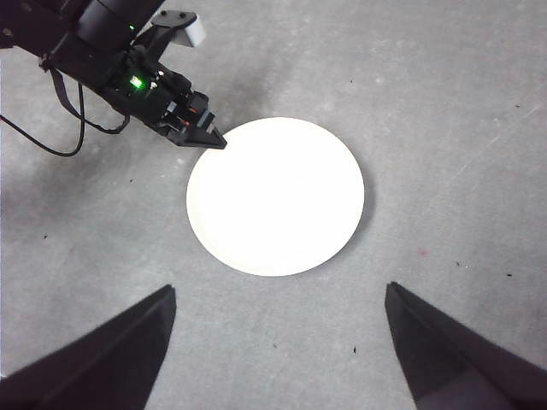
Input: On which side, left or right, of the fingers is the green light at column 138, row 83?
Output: left
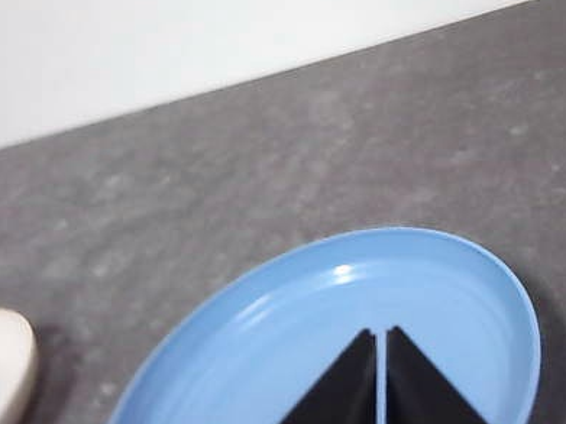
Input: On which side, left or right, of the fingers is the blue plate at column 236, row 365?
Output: left
